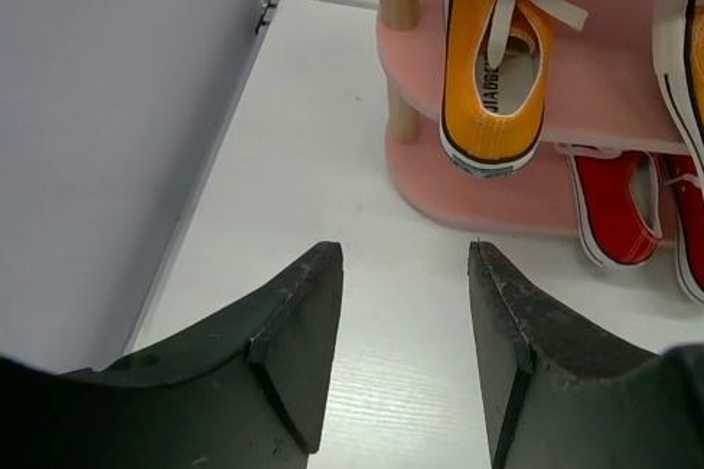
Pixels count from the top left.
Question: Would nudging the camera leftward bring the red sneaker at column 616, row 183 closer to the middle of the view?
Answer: no

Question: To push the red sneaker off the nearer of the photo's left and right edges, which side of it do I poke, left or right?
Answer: left

